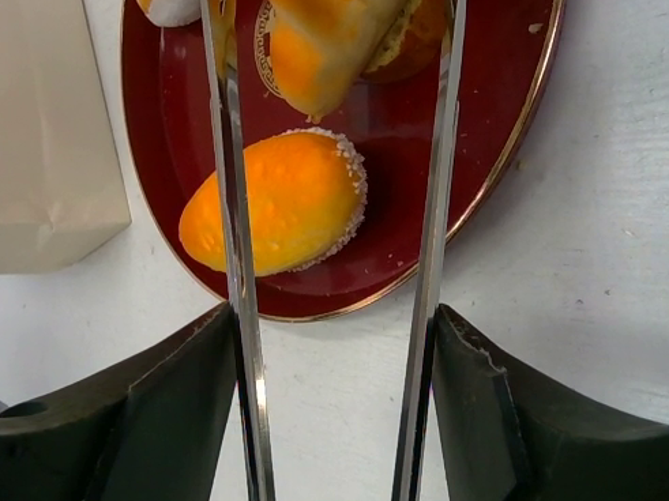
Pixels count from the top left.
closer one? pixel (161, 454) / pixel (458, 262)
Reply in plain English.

Closer: pixel (161, 454)

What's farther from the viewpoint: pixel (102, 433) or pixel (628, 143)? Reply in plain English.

Farther: pixel (628, 143)

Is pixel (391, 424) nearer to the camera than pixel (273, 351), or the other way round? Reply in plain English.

It's pixel (391, 424).

